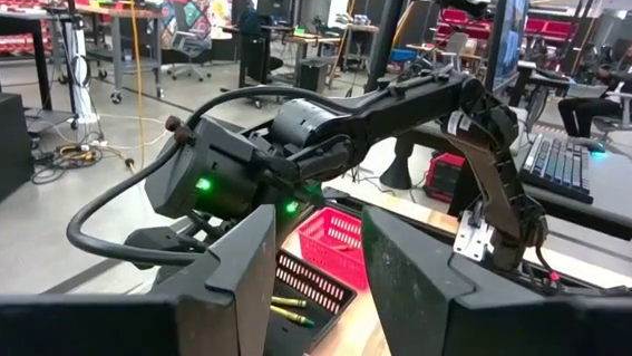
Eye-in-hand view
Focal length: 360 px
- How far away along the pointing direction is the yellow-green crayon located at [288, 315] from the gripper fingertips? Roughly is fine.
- 30 centimeters
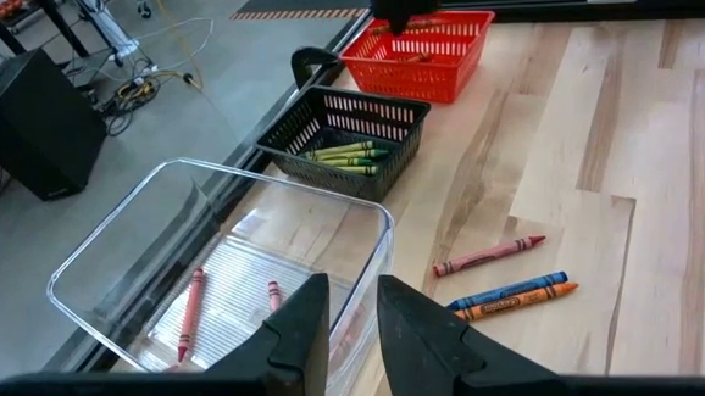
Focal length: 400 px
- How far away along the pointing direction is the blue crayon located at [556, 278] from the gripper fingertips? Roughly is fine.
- 16 centimeters
